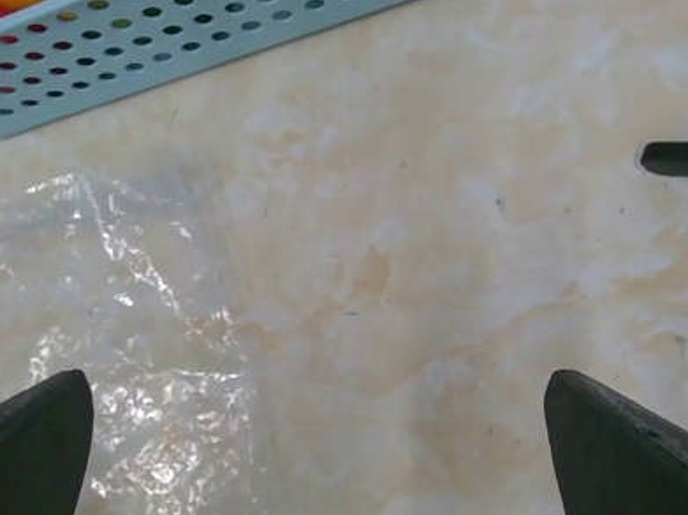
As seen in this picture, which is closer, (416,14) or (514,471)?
(514,471)

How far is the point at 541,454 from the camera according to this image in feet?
0.897

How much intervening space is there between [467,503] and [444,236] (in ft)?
0.339

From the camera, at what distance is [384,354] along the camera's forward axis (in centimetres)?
30.2

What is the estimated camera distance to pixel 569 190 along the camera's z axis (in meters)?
0.295

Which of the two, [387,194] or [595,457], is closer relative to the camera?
[595,457]

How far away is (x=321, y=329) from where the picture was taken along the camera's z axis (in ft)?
1.030

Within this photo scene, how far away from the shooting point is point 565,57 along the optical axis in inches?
12.17

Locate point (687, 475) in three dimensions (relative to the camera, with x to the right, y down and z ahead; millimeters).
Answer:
(42, 27, 92)

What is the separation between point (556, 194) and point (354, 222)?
8.3 cm

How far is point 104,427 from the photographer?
13.24 inches

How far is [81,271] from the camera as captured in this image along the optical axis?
1.188ft

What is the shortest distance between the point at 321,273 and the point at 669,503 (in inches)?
9.15

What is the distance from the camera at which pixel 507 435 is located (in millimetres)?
279

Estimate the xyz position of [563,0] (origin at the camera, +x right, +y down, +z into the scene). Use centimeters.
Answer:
(9.0, -10.5, 31.5)

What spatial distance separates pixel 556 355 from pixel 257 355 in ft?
0.399

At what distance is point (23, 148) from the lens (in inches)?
15.51

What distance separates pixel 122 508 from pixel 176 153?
0.533ft

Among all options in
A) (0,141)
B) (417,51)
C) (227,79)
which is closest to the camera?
(417,51)

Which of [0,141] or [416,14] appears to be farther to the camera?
[0,141]

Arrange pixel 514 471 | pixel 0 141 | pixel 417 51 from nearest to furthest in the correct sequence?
pixel 514 471 < pixel 417 51 < pixel 0 141

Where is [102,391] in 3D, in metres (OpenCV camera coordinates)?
(-0.109, 0.061, 0.341)

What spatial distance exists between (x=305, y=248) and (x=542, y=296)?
0.331 ft
